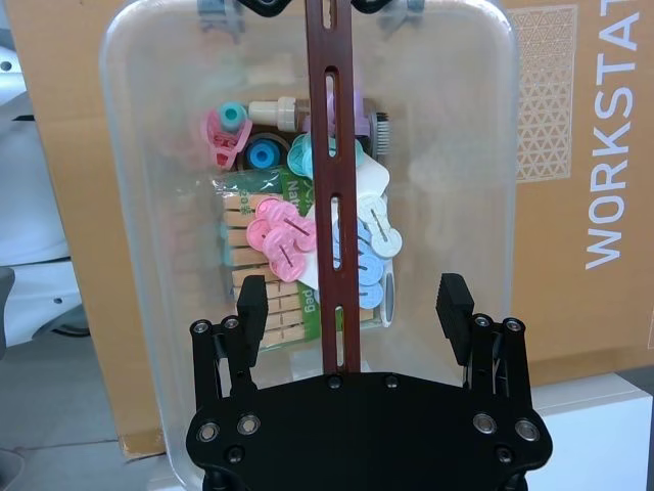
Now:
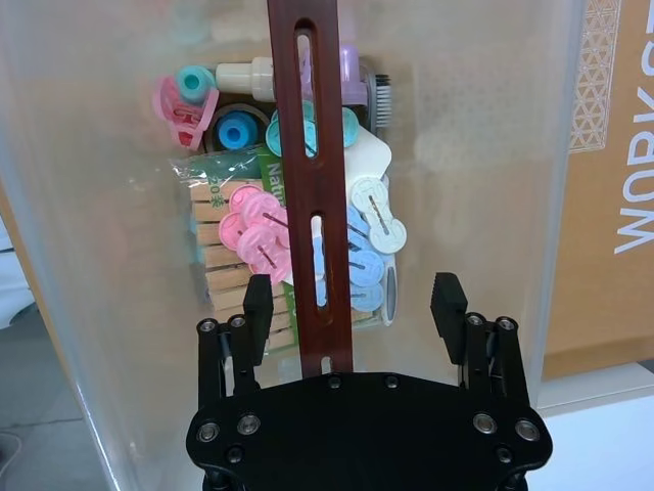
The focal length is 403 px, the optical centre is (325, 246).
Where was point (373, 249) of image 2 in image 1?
[374, 253]
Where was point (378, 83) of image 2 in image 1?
[379, 119]
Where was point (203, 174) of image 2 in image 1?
[235, 187]
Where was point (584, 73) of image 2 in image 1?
[548, 115]
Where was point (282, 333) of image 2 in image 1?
[295, 328]
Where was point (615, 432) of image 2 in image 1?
[597, 436]
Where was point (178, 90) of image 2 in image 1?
[219, 120]
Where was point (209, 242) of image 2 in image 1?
[238, 245]
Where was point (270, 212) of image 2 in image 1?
[290, 218]
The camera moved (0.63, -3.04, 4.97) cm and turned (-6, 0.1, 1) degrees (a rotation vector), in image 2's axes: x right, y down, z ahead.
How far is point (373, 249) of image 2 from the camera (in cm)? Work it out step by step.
Match in image 1: (374, 253)
Lens distortion: small
Corrected for the turn = (374, 253) rotated by (6, -0.1, -1) degrees = (373, 210)
Shift in y = 210 - 249 = -39 px
Pixels from centre = 210 - 246 = -36 px
Depth = (focal length * move down - pixels from centre * move ahead) / shift = (403 * (-3.04) - (-36) * 4.97) / (-39) = (-1225.12 - (-178.92)) / (-39) = -1046.2 / (-39) = 26.8 cm
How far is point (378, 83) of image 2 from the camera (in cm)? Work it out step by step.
Match in image 1: (379, 119)
Lens distortion: small
Corrected for the turn = (379, 119) rotated by (6, -0.1, -1) degrees = (378, 70)
Shift in y = 70 - 83 = -13 px
Pixels from centre = 70 - 246 = -176 px
Depth = (focal length * move down - pixels from centre * move ahead) / shift = (403 * (-3.04) - (-176) * 4.97) / (-13) = (-1225.12 - (-874.72)) / (-13) = -350.4 / (-13) = 27.0 cm
